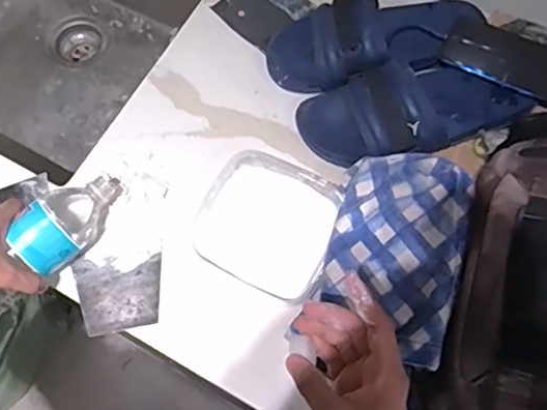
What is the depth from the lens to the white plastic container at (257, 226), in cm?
66.6
